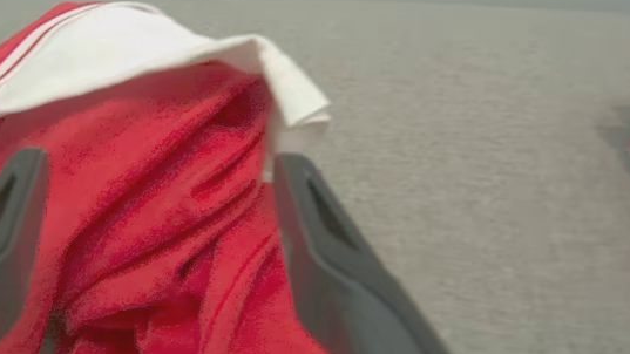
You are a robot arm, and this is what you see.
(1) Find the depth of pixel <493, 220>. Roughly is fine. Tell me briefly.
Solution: 25 centimeters or so.
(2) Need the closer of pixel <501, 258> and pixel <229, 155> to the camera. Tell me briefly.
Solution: The closer one is pixel <229, 155>.
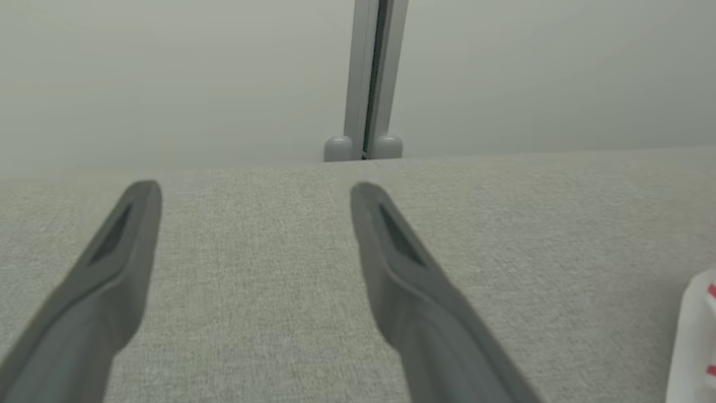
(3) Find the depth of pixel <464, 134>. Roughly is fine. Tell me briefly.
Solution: 73 centimeters or so.
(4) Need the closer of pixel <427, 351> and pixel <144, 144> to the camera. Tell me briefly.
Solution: The closer one is pixel <427, 351>.
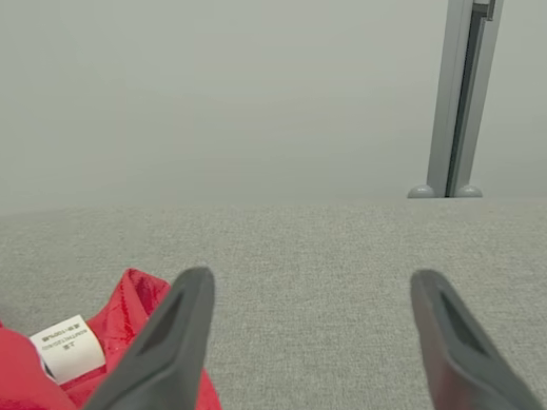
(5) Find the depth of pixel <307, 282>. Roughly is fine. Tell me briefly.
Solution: 33 centimeters or so.
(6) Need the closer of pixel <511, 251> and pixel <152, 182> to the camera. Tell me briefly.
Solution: The closer one is pixel <511, 251>.
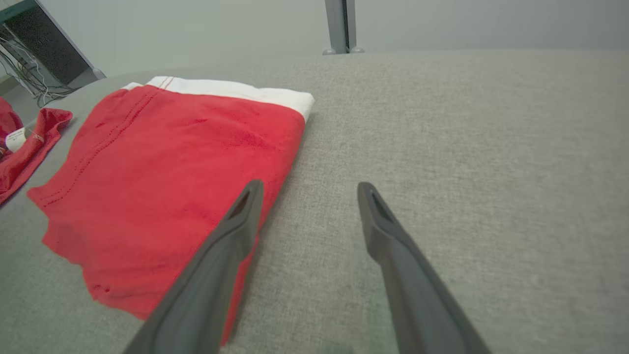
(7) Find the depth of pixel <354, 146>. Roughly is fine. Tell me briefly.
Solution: 18 centimeters or so.
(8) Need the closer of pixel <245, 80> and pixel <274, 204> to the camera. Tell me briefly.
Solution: The closer one is pixel <274, 204>.
